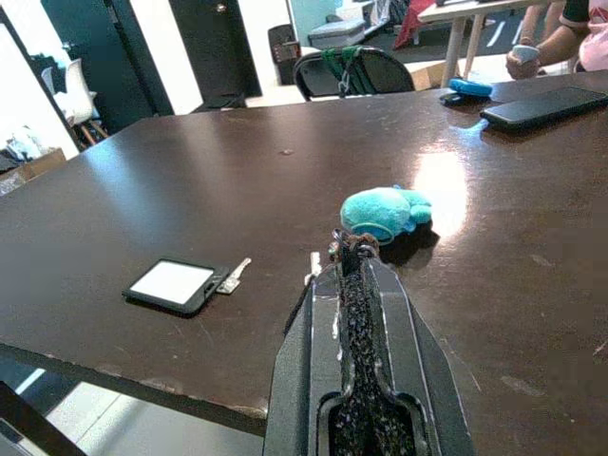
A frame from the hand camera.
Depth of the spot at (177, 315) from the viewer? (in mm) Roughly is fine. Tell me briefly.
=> Close to 352 mm.
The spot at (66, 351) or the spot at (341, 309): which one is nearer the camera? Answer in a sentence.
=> The spot at (341, 309) sits closer.
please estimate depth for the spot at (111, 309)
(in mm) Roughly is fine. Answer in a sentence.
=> Its depth is about 380 mm.
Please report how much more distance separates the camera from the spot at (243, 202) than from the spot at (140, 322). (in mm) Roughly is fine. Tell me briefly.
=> 156 mm behind.
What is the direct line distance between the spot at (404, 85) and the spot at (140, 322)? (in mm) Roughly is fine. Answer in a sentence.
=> My estimate is 1006 mm.
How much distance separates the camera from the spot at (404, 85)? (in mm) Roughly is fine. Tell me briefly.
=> Close to 1120 mm.
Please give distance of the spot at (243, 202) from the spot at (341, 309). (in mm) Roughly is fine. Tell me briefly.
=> Close to 439 mm.
